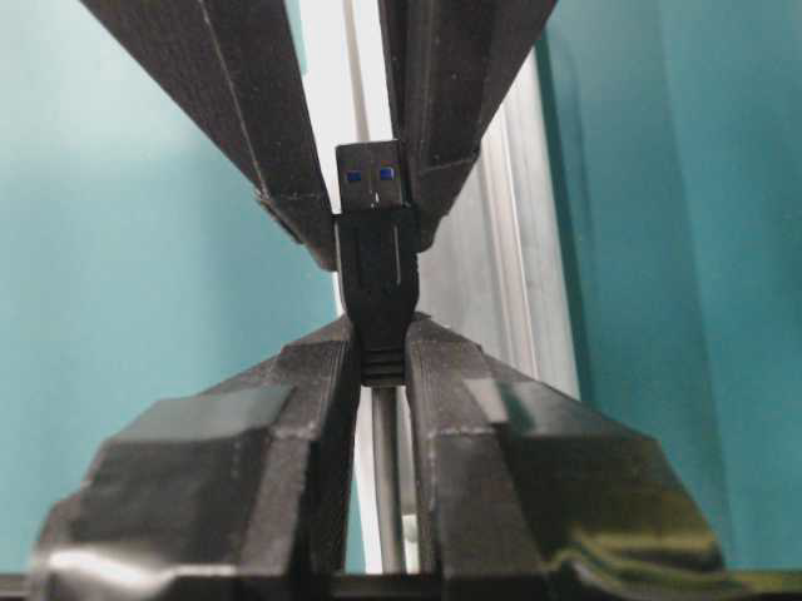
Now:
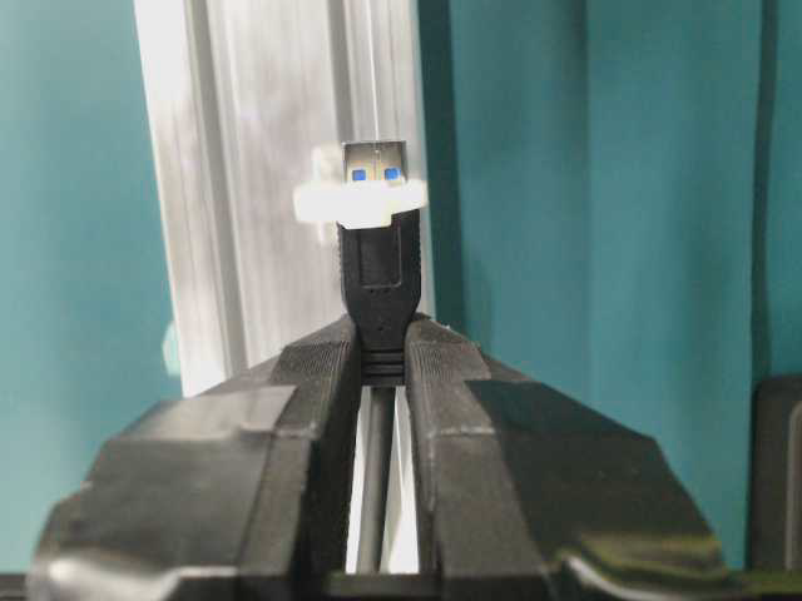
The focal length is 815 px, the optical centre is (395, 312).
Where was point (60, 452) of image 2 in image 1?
[193, 198]
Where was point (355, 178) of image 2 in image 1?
moved
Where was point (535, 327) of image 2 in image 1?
[617, 60]
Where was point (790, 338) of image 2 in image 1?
out of view
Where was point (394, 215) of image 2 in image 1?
moved
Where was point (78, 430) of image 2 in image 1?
[210, 176]
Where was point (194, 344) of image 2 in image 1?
[316, 82]
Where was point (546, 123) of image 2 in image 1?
out of view
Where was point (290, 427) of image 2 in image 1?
on the gripper
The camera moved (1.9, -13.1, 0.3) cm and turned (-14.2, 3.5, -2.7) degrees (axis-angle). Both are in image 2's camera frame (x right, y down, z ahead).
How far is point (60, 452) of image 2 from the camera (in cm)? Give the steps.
Match in image 1: (193, 198)
Lens distortion: small
Without the rotation = (193, 198) rotated by (14.2, -3.5, 2.7) degrees = (134, -36)
Parallax in y = -36 − 452 = -488 px
Pixels from centre = -36 − 312 = -348 px
Depth = (focal length × move down − pixels from centre × move ahead) / parallax = (815 × (-13.1) − (-348) × 0.3) / (-488) = (-10676.5 − (-104.4)) / (-488) = -10572.1 / (-488) = 21.7 cm
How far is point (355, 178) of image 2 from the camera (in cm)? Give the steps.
Match in image 1: it moved, so can't triangulate
Depth ≈ 15.1 cm
